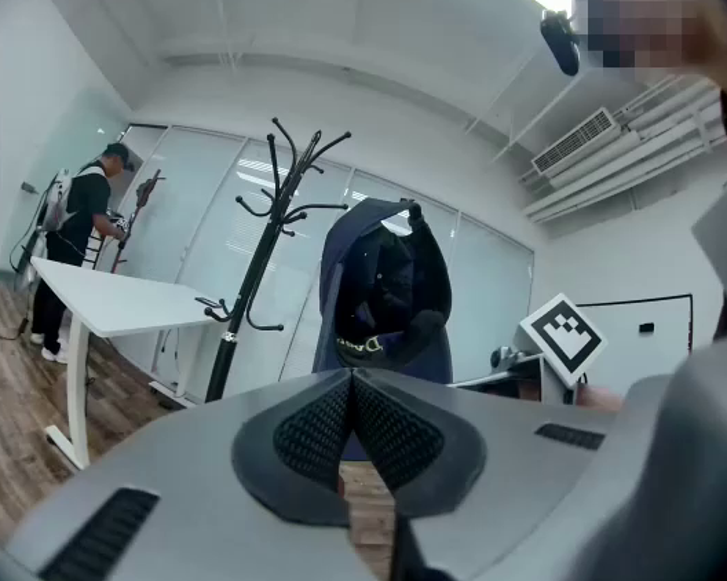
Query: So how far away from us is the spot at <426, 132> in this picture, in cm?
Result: 163.6
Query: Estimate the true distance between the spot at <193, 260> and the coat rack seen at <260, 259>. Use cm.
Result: 134.1
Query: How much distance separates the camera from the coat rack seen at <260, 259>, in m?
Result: 0.522
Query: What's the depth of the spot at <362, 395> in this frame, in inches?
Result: 3.9
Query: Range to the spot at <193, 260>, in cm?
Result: 133.8
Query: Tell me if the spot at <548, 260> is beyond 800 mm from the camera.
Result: yes
